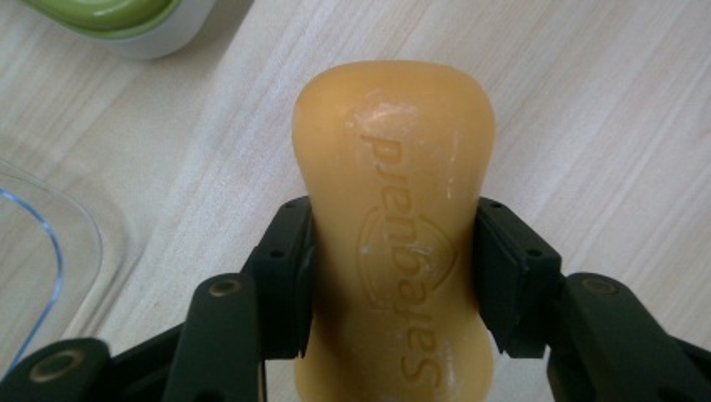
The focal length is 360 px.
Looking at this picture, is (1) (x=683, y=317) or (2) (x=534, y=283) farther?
(1) (x=683, y=317)

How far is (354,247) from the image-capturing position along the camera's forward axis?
0.263ft

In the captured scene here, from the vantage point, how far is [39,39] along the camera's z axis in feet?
0.403

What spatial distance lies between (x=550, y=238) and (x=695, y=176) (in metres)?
0.066

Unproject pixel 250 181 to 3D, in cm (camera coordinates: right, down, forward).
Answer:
(-3.8, -0.7, 13.3)

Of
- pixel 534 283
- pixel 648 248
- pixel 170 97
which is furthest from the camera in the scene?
pixel 648 248

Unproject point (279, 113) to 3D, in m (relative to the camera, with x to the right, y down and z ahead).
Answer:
(-0.027, -0.032, 0.132)

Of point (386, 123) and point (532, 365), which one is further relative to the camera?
point (532, 365)

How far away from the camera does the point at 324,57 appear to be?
132mm

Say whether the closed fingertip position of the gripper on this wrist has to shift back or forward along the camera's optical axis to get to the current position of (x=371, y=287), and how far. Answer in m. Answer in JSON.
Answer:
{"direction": "back", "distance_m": 0.034}

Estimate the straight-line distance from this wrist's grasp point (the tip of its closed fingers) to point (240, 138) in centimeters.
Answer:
6.2

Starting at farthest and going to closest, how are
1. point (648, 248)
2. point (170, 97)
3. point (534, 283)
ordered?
point (648, 248)
point (170, 97)
point (534, 283)

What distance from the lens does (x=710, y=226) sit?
0.150 m

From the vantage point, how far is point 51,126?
126mm

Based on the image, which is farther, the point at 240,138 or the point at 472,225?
the point at 240,138

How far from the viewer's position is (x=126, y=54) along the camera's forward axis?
0.368 feet

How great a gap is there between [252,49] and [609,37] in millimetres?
136

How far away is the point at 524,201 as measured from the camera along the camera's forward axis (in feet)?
0.466

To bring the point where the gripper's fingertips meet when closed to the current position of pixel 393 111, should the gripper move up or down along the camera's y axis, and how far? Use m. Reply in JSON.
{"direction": "up", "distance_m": 0.025}

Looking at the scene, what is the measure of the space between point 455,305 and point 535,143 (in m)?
0.089

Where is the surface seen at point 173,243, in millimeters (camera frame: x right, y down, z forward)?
(-66, 16, 132)

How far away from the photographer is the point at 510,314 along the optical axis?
7.2 cm

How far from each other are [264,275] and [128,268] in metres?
0.090

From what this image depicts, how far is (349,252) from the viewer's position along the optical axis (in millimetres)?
81

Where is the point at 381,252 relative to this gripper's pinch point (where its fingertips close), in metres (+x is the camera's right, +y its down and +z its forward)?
(-0.005, 0.005, -0.034)

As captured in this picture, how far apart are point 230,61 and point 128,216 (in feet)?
0.220

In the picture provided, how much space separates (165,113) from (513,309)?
0.412 ft
